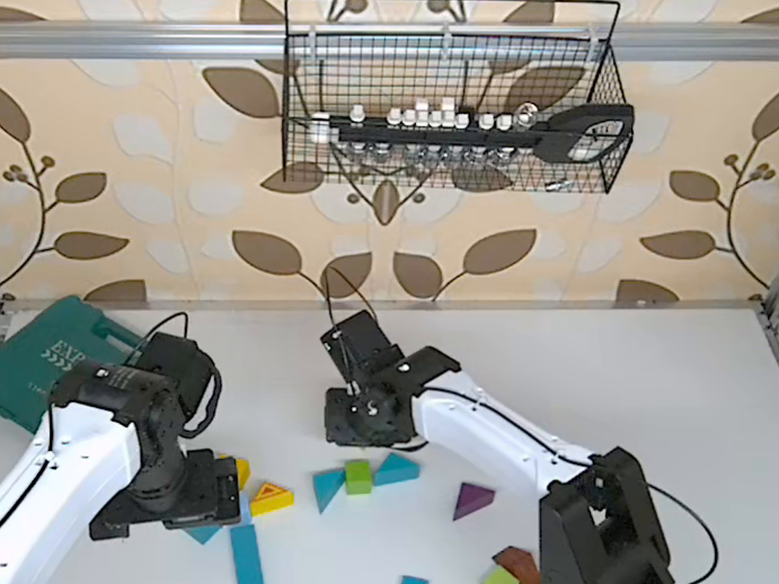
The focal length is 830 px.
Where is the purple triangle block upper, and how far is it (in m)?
(468, 501), 0.994 m
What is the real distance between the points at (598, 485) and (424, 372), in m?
0.20
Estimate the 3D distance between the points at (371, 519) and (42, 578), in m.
0.55
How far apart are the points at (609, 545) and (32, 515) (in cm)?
44.9
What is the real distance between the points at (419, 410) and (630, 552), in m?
0.22
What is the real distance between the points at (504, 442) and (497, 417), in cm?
3.1
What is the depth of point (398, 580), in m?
0.95
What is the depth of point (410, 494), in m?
1.03
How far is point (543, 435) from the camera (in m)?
0.71
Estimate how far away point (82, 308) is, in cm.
117.2
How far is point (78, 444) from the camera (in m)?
0.56
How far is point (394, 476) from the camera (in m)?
1.03
